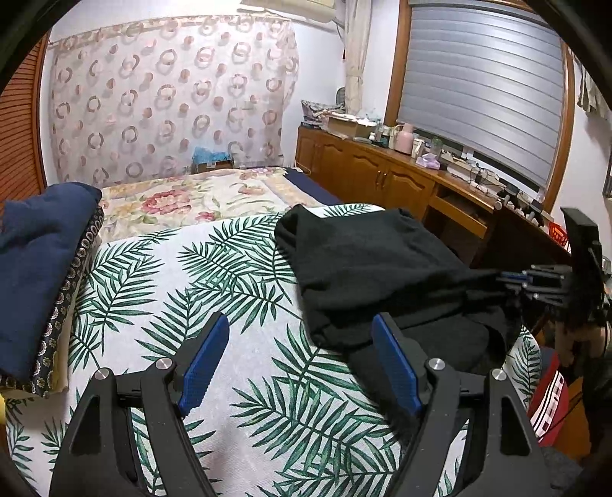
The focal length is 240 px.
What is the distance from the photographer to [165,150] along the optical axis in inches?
60.87

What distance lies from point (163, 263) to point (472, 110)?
1.920 m

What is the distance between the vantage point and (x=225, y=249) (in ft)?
0.980

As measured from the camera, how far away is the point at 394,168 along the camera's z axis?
1330 millimetres

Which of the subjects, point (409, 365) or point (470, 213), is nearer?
point (409, 365)

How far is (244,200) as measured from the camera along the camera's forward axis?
3.305ft

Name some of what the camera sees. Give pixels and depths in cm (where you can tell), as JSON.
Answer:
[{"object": "floral blanket", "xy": [184, 199], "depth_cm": 97.3}, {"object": "palm-leaf sheet", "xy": [161, 291], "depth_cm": 22.5}, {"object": "black garment", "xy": [375, 268]}, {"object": "wooden cabinet", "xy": [380, 170], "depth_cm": 142.5}]

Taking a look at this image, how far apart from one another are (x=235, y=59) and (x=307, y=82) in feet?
2.431

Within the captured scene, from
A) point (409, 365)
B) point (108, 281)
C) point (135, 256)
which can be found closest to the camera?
point (409, 365)

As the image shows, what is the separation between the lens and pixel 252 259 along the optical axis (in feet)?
0.954

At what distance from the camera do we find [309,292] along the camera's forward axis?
23.0 cm

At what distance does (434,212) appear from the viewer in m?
1.262

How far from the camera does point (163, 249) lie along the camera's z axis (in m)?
0.279

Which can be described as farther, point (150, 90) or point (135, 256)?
point (150, 90)

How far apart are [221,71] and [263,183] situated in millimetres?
1208

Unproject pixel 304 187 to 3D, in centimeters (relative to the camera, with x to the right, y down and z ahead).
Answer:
(1.1, -38.4, 123.8)

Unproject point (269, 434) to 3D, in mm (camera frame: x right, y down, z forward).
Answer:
(-24, 126, 135)

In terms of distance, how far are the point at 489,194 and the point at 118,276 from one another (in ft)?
5.574
